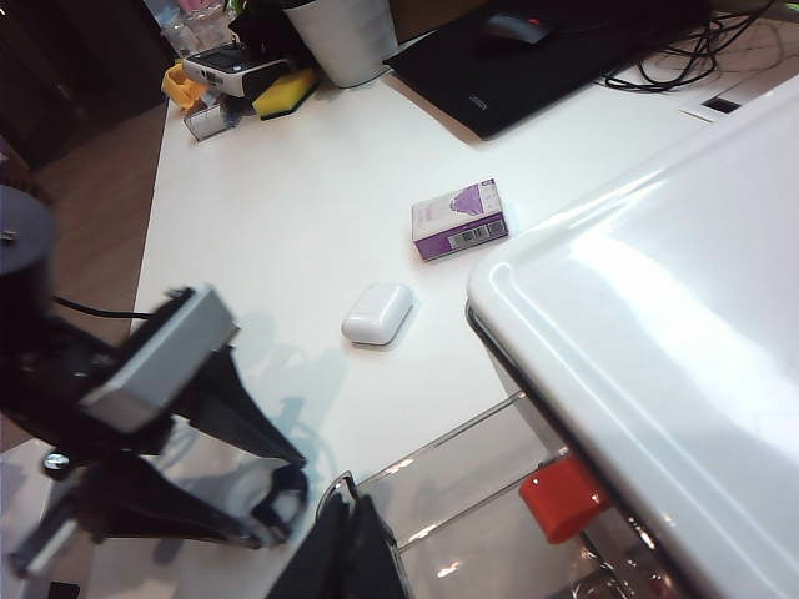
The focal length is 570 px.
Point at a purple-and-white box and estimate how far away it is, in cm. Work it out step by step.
Location: (462, 219)
Opposite edges: (412, 236), (500, 206)
Apparent size = √((500 - 412)² + (236 - 206)²) = 93 px
True size ≈ 7.4 cm
Distance from the camera = focal length · true size / apparent size = 570 · 7.4 / 93 = 45.4 cm
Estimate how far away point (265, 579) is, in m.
0.314
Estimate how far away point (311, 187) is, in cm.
68.0
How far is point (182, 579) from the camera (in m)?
0.335
